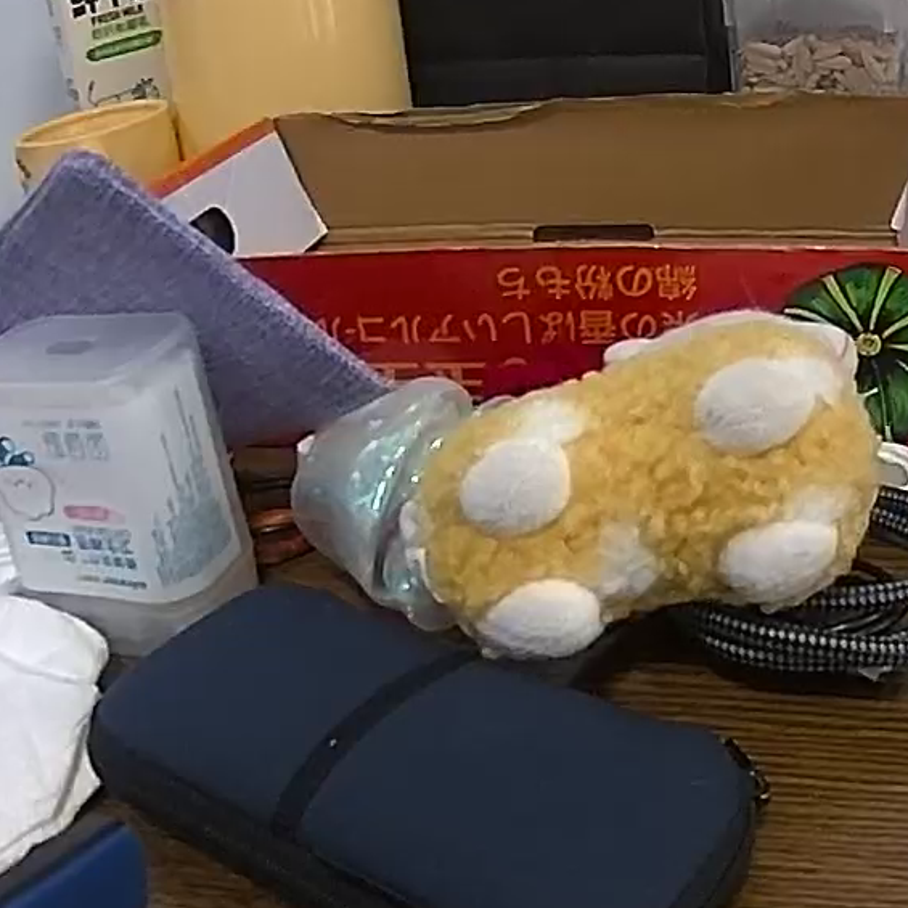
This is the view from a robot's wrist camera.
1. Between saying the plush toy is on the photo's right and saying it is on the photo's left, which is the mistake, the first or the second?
The second.
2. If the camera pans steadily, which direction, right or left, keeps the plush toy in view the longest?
Right.
